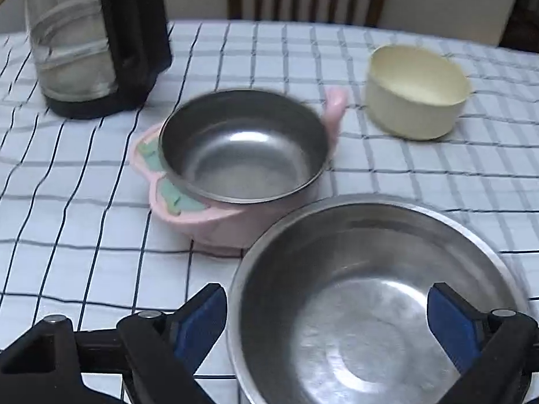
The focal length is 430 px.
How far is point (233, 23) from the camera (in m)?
0.551
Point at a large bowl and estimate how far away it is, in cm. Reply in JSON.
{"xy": [327, 330], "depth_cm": 28.2}
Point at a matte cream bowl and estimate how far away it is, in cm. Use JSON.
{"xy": [430, 80], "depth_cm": 46.8}
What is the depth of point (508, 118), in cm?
48.8
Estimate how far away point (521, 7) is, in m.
2.792
